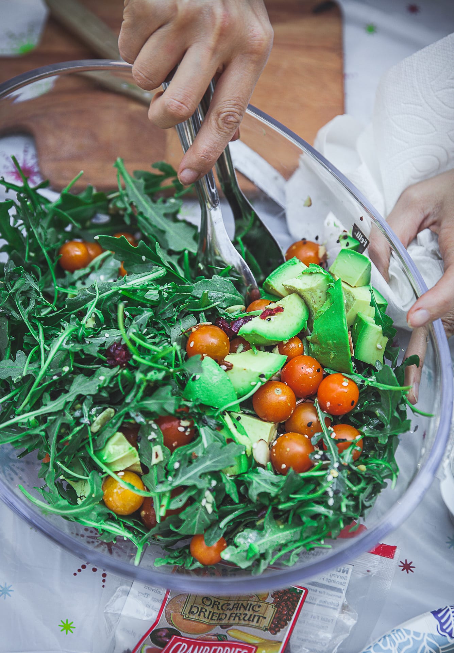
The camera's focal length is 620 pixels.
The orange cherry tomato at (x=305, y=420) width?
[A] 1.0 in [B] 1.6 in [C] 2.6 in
[A]

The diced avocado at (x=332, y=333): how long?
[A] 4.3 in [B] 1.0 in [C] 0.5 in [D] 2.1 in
[D]

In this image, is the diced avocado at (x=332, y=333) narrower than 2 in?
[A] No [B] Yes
[B]

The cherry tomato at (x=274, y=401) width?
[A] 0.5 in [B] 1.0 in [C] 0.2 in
[B]

